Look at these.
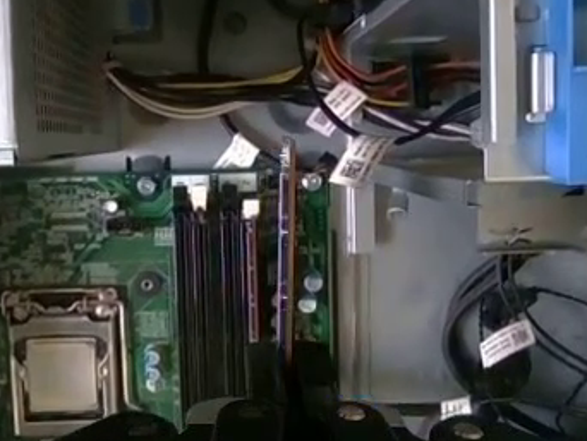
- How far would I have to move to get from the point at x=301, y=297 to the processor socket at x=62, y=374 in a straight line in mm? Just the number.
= 110
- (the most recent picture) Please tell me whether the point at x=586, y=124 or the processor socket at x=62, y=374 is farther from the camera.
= processor socket at x=62, y=374
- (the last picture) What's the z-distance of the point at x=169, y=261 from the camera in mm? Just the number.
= 298
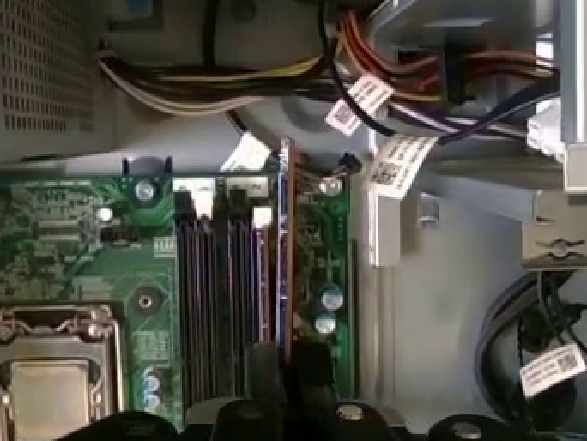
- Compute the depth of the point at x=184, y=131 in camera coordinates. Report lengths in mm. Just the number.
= 269
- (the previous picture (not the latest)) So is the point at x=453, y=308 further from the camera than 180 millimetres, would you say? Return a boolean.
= true
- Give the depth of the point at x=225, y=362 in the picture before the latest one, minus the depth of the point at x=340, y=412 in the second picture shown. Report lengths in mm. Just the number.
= 175
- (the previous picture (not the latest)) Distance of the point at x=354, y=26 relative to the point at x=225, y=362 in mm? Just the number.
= 154
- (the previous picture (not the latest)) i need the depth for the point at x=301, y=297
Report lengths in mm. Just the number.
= 299
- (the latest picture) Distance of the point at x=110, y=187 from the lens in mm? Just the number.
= 260
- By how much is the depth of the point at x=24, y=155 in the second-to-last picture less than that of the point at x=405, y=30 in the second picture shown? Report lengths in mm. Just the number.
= 62
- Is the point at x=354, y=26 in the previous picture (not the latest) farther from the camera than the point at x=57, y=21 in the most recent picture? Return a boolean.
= true
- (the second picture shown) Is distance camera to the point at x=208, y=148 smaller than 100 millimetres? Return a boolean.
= false
